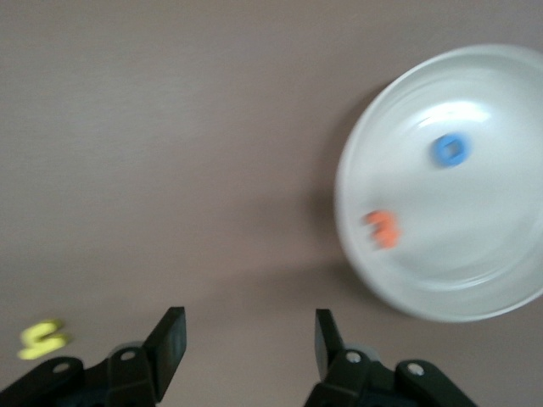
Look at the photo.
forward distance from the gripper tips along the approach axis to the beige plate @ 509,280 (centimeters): 9.5
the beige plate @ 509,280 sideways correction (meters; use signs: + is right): 0.201
